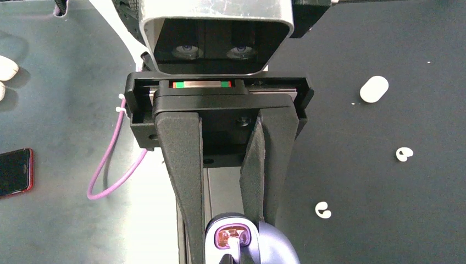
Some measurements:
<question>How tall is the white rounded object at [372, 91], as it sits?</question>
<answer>25 mm</answer>
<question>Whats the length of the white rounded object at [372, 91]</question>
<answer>62 mm</answer>
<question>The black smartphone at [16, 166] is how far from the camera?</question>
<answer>403 mm</answer>
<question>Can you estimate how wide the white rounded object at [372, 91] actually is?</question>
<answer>40 mm</answer>
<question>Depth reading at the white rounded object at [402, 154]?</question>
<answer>452 mm</answer>
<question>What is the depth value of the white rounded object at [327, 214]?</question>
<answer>406 mm</answer>
